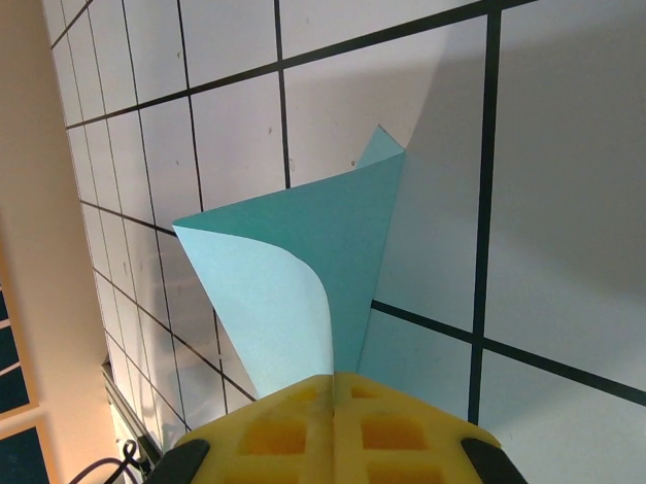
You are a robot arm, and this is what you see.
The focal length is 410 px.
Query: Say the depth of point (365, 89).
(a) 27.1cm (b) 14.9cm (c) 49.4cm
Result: b
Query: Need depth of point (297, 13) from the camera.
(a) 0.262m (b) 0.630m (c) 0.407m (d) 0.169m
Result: d
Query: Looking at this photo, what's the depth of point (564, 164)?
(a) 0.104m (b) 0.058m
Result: a
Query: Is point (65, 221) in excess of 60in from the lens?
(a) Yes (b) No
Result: b
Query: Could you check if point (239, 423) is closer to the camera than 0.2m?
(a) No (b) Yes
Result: b
